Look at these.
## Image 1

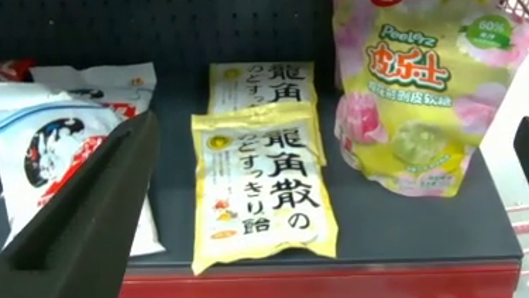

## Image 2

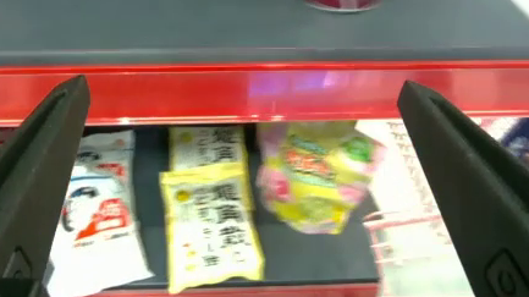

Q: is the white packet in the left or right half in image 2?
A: left
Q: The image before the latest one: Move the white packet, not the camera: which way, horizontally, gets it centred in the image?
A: right
